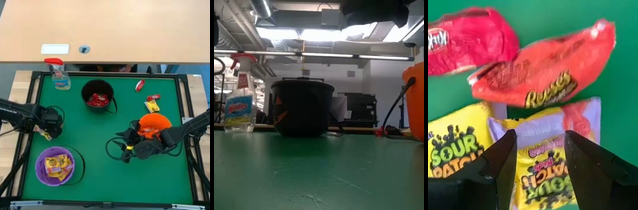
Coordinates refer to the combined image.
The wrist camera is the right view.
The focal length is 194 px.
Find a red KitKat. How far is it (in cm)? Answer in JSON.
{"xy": [446, 43], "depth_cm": 10.7}
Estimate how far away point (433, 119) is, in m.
0.140
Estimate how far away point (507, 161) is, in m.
0.077
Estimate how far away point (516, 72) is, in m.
0.111
